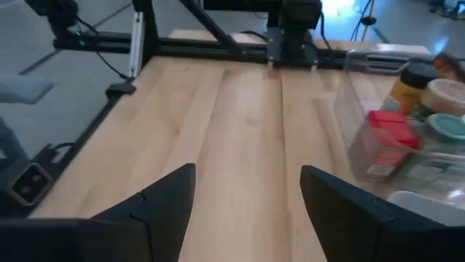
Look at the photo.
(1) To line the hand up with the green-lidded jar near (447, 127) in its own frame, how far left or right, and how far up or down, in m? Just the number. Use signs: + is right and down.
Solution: (0.239, 0.034)
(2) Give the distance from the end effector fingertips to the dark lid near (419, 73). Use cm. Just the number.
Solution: 37.6
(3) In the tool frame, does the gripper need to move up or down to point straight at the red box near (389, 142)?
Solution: down
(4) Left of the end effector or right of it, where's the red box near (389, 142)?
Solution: right
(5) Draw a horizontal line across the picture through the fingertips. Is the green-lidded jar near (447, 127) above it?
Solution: yes
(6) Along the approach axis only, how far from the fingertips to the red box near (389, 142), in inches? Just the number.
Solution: 6.8
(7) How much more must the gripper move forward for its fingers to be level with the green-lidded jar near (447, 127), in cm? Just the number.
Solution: 15.9
